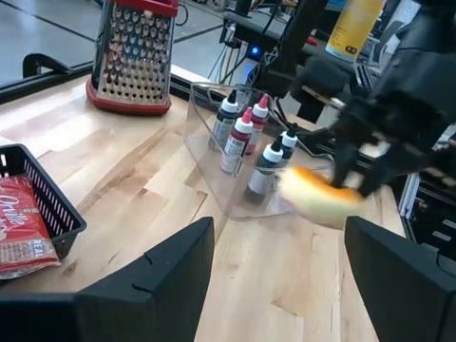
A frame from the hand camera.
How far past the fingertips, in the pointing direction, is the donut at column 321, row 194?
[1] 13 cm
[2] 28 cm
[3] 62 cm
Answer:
[1]
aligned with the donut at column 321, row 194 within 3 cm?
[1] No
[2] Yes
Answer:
[1]
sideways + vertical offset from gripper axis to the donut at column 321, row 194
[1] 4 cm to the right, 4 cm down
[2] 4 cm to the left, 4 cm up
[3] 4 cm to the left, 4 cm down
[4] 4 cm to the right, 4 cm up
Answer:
[1]
